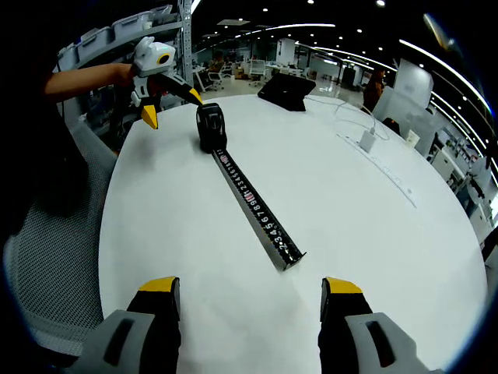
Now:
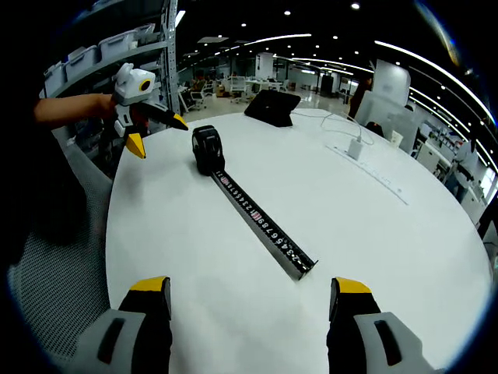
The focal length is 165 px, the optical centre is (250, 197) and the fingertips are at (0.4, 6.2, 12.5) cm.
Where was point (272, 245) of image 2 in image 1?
[261, 230]
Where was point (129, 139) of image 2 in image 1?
[144, 111]
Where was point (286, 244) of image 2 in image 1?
[276, 230]
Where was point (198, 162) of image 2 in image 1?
[201, 139]
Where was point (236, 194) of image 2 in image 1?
[233, 173]
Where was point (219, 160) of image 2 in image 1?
[221, 138]
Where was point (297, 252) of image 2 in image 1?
[286, 241]
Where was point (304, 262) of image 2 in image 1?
[292, 252]
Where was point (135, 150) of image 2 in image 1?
[149, 121]
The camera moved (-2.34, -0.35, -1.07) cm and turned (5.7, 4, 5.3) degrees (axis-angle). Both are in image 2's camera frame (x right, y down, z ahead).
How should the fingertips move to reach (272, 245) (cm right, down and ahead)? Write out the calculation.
Same point in image 1: (261, 230)
Lens distortion: small
Corrected for the turn = (261, 230) rotated by (-5.7, -4, -5.3) degrees = (253, 247)
Shift in x = 253 - 272 = -19 px
Pixels from centre = 253 - 250 = 3 px
Depth = (focal length * move right - pixels from centre * move ahead) / shift = (165 * (-2.34) - 3 * (-1.07)) / (-19) = (-386.1 - (-3.21)) / (-19) = -382.89 / (-19) = 20.2 cm
Right of the camera ~ 2.8 cm
Down from the camera ~ 6.1 cm
Offset = (right, down, depth) - fingertips = (2.8, 6.1, 20.2) - (0.4, 6.2, 12.5) = (2.4, -0.1, 7.7) cm
If I closed now, would that point be between the fingertips? no
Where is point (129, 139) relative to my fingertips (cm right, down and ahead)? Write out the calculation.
Same point in image 1: (144, 111)
Lens distortion: too large to triangulate
Depth ~ 19.7 cm
Right of the camera ~ -19.2 cm
Down from the camera ~ -9.2 cm
Offset = (right, down, depth) - fingertips = (-19.2, -9.2, 19.7) - (0.4, 6.2, 12.5) = (-19.6, -15.4, 7.2) cm
If I closed now, would that point be between the fingertips? no
